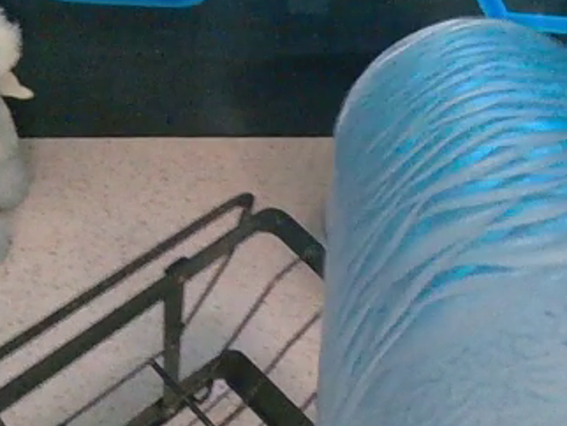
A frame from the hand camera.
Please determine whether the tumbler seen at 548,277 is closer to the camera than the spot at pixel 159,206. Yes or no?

yes

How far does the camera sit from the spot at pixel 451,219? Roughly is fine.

9 centimeters

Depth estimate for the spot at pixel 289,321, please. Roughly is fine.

57 centimeters

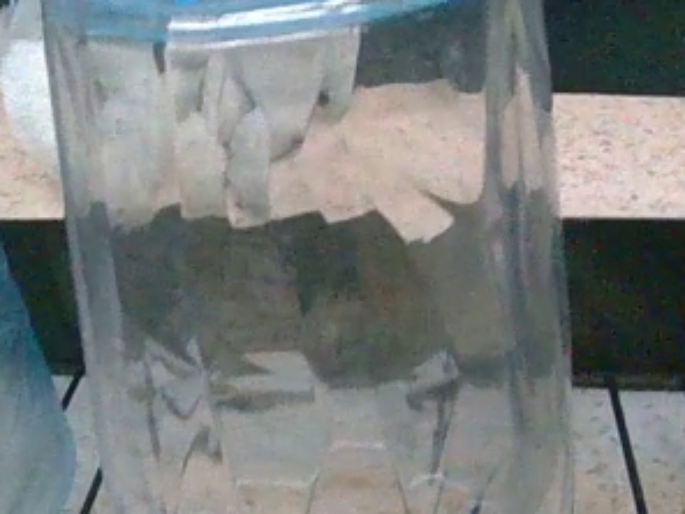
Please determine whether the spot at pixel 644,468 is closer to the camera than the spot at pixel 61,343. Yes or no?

yes

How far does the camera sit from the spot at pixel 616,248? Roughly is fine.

25 centimeters

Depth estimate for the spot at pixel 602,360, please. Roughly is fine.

27 centimeters

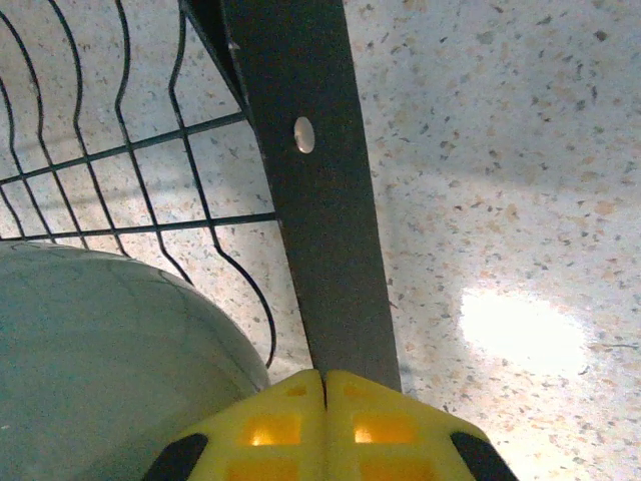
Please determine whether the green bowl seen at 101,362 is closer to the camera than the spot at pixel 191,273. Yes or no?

yes

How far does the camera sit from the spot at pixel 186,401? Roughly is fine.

7 centimeters

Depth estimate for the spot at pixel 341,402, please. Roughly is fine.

7 centimeters

